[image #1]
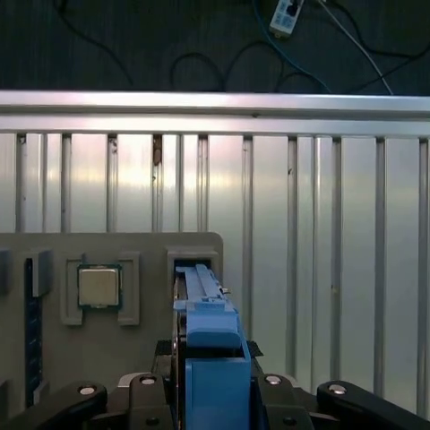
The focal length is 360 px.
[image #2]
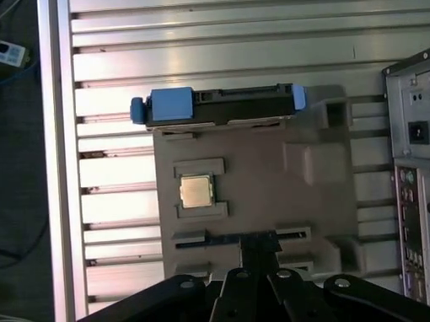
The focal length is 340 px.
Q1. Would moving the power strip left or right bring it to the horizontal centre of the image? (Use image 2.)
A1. Right.

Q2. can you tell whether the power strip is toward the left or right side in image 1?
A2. Right.

